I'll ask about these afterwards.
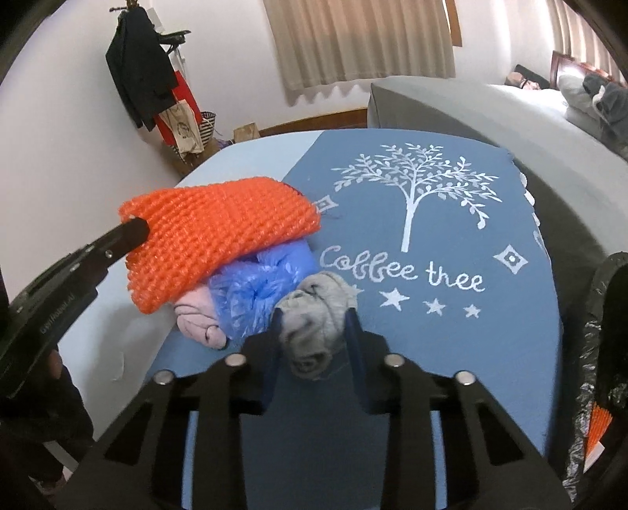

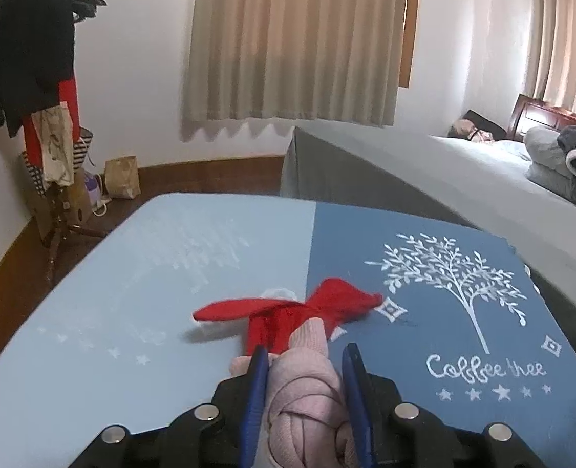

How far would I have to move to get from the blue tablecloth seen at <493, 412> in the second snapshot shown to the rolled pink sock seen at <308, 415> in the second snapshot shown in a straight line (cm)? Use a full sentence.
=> The blue tablecloth seen at <493, 412> in the second snapshot shown and the rolled pink sock seen at <308, 415> in the second snapshot shown sit about 18.6 cm from each other.
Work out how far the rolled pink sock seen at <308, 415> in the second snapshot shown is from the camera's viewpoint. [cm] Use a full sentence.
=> The z-distance from the camera to the rolled pink sock seen at <308, 415> in the second snapshot shown is 8.8 cm.
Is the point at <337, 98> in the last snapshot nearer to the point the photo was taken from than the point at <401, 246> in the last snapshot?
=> no
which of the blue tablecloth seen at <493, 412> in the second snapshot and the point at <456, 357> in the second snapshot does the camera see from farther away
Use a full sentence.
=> Between the point at <456, 357> in the second snapshot and the blue tablecloth seen at <493, 412> in the second snapshot, the one that lies farther from the camera is the point at <456, 357> in the second snapshot.
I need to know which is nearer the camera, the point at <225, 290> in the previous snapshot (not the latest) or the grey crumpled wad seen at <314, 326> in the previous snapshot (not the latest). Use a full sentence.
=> Checking the point at <225, 290> in the previous snapshot (not the latest) against the grey crumpled wad seen at <314, 326> in the previous snapshot (not the latest), the one with less depth is the grey crumpled wad seen at <314, 326> in the previous snapshot (not the latest).
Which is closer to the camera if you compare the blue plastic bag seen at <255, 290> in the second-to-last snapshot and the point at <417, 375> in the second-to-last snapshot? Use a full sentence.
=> Between the blue plastic bag seen at <255, 290> in the second-to-last snapshot and the point at <417, 375> in the second-to-last snapshot, the one more in the foreground is the point at <417, 375> in the second-to-last snapshot.
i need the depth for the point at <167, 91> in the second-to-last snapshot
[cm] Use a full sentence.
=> From where the picture was taken, the point at <167, 91> in the second-to-last snapshot is about 77.8 cm away.
